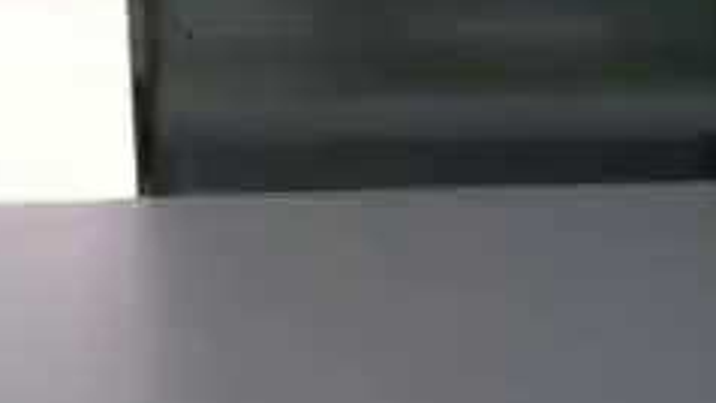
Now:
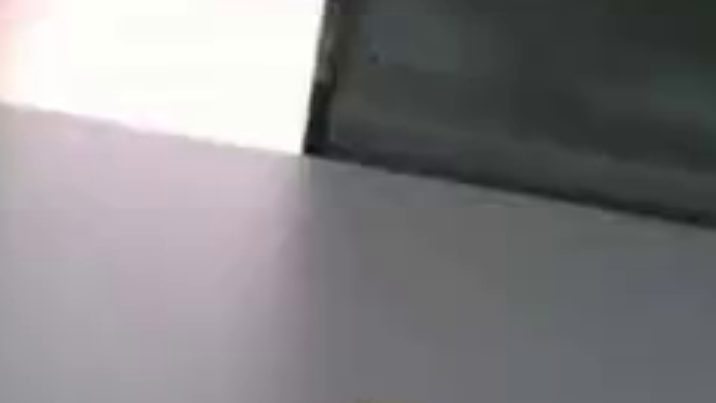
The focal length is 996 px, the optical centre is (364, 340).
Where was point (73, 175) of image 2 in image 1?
out of view
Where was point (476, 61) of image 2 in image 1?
[293, 16]
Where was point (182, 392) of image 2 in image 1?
out of view
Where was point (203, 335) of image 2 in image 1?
out of view
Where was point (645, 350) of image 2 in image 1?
[530, 358]
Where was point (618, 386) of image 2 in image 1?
out of view
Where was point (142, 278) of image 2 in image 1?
out of view
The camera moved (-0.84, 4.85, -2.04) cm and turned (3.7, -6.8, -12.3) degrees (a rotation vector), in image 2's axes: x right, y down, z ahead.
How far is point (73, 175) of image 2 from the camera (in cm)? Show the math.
Same point in image 1: out of view, so can't triangulate
Estimated depth ~ 49.3 cm
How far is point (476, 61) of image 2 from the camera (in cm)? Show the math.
Same point in image 1: (293, 16)
Lens distortion: small
Corrected for the turn = (293, 16) rotated by (-3.7, 6.8, 12.3) degrees = (473, 90)
Shift in y = 90 - 61 = 29 px
Pixels from centre = 90 - 340 = -250 px
Depth = (focal length * move down - pixels from centre * move ahead) / shift = (996 * 4.85 - (-250) * (-2.04)) / 29 = (4830.6 - 510) / 29 = 4320.6 / 29 = 149.0 cm
